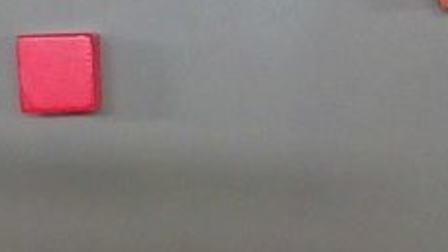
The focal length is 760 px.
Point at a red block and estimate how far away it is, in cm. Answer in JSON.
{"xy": [57, 65], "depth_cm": 49.2}
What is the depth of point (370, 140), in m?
0.54
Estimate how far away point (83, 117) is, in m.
0.54
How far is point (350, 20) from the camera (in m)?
0.53
